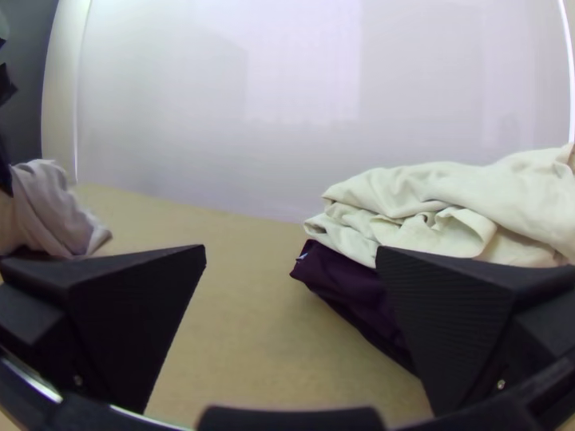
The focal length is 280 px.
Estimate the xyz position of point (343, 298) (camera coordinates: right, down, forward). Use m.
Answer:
(0.055, 0.085, 0.267)

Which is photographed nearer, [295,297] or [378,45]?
[295,297]

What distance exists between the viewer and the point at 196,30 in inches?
25.90

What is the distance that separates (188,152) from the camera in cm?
77.6

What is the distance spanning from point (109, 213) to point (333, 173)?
1.829 feet

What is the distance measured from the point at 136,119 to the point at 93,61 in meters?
0.45

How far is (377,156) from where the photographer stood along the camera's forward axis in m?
0.62

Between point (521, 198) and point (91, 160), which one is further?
point (91, 160)

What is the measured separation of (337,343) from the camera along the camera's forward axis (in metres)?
0.26

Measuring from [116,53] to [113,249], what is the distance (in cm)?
86.2

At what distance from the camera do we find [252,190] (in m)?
0.74

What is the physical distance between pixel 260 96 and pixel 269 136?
0.11 metres

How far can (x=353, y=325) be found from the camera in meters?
0.28

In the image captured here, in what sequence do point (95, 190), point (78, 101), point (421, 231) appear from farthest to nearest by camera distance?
point (78, 101), point (95, 190), point (421, 231)

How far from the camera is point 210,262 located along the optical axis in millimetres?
410

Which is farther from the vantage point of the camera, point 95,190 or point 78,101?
point 78,101

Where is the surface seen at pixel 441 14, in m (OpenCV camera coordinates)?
(0.381, -0.479, 0.456)

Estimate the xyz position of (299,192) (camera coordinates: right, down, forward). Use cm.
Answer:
(3.0, -5.8, 70.2)

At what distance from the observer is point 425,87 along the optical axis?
53.4cm

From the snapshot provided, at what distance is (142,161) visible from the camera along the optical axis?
850mm

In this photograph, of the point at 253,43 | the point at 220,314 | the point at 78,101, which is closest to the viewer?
the point at 220,314

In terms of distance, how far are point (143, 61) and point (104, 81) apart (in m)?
0.26

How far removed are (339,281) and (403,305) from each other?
7.29 inches
